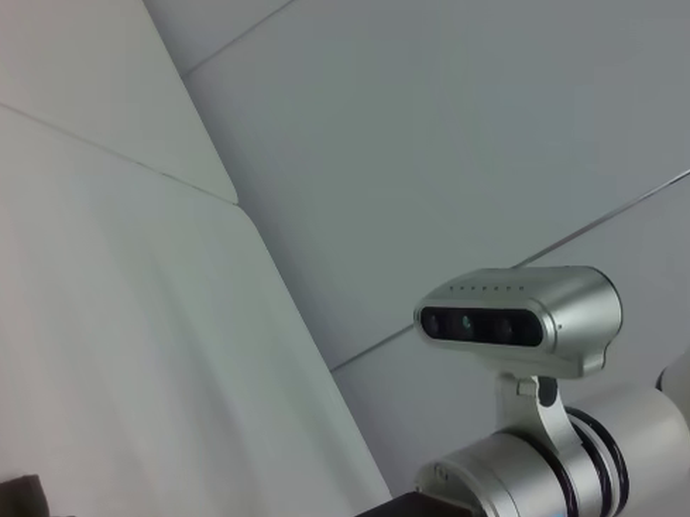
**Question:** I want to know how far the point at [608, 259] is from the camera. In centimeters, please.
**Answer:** Approx. 83.8 centimeters.

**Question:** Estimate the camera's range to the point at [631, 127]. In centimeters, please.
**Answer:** Approx. 83.9 centimeters.

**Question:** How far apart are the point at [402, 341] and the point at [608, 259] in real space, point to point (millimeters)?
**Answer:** Approx. 217 millimeters.

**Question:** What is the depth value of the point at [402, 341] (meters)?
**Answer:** Approx. 0.891 meters.

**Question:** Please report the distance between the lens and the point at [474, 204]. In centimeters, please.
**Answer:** Approx. 87.9 centimeters.

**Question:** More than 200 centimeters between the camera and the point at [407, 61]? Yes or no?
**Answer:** No.

